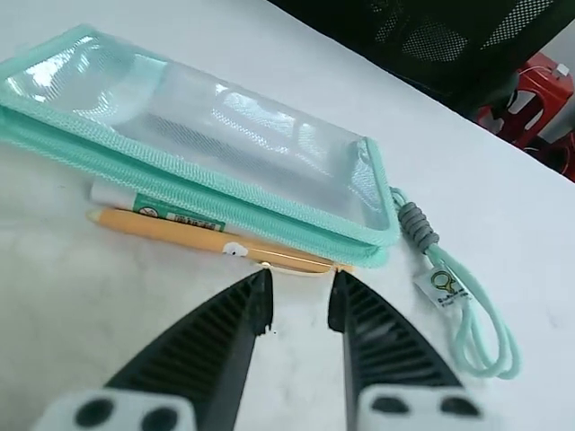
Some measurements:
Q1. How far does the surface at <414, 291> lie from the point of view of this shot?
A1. 28.0 centimeters or so.

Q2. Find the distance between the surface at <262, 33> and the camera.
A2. Roughly 39.8 centimeters from the viewpoint.

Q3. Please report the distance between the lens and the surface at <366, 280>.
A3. 26.7 centimeters, roughly.

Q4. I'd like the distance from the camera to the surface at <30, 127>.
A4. I'd say 17.6 centimeters.

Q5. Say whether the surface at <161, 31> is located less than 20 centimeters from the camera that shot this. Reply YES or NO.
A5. NO

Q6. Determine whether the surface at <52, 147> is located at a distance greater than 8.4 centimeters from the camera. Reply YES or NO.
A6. YES

